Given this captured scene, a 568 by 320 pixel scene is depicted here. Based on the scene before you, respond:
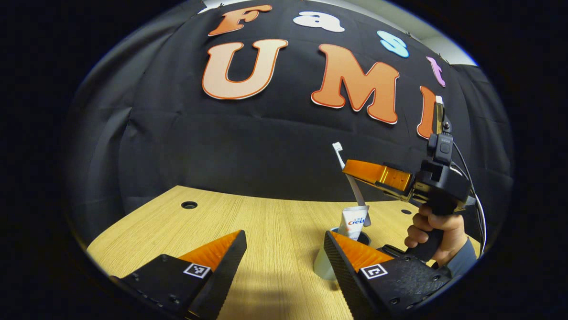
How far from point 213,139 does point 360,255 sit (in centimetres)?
57.3

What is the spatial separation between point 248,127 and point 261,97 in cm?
12.8

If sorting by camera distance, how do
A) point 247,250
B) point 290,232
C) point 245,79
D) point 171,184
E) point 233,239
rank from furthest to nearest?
point 171,184 → point 245,79 → point 290,232 → point 247,250 → point 233,239

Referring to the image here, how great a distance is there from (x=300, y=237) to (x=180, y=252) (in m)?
0.301

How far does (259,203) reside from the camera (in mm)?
534

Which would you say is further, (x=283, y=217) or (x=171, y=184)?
(x=171, y=184)

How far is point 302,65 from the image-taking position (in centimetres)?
44.4

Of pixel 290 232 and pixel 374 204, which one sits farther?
pixel 374 204

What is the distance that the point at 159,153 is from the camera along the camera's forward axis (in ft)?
1.753

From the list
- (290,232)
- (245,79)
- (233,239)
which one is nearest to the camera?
(233,239)

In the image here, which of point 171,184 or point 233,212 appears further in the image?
point 171,184

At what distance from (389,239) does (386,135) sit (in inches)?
17.38

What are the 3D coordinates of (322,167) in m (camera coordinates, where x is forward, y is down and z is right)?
(0.557, 0.030, 0.142)

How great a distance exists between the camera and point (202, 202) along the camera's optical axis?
1.527 ft

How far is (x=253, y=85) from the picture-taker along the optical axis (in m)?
0.469

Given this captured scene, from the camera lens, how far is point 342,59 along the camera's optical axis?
1.403 ft

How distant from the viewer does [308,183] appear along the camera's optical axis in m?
0.577

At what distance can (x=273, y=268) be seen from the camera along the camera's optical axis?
23.2cm

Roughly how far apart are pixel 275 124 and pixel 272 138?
0.058 m

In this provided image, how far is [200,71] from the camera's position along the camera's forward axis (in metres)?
0.443

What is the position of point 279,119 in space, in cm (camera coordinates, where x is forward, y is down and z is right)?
(50.6, -15.6, -1.5)

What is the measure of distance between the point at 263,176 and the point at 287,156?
12.3cm

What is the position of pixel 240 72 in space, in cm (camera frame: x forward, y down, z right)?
(45.4, -36.0, -15.5)
